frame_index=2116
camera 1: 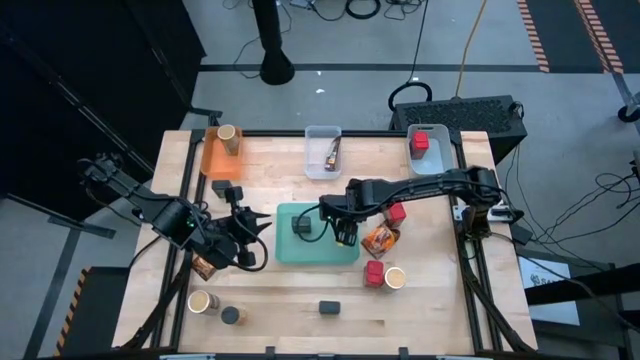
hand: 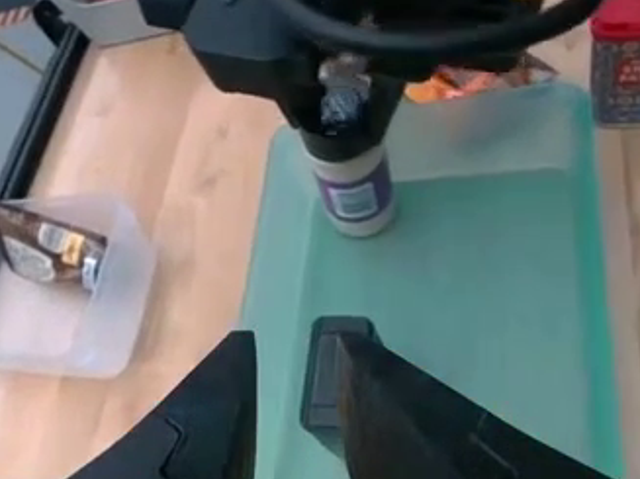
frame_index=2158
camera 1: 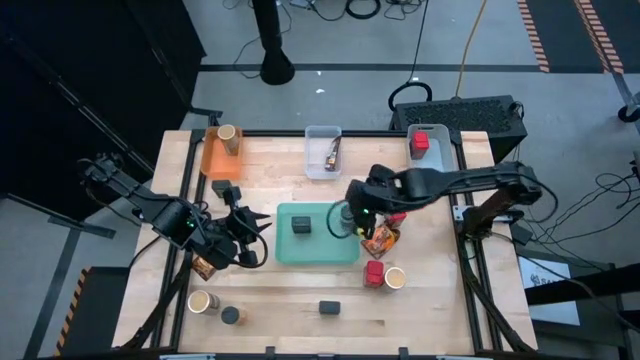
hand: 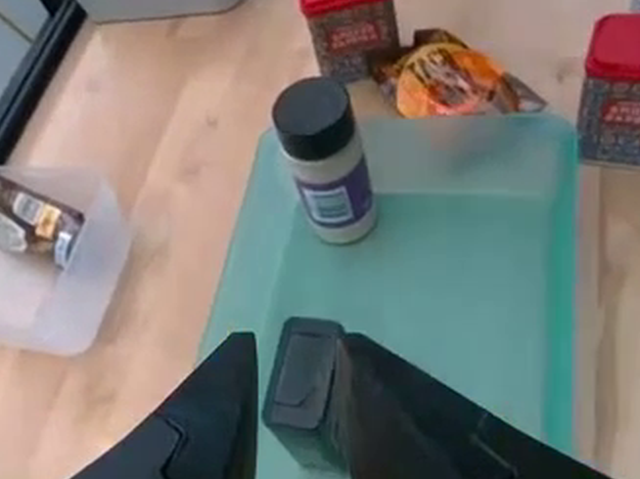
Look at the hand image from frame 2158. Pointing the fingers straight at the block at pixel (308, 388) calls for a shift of 25 millimeters right and 104 millimeters down.
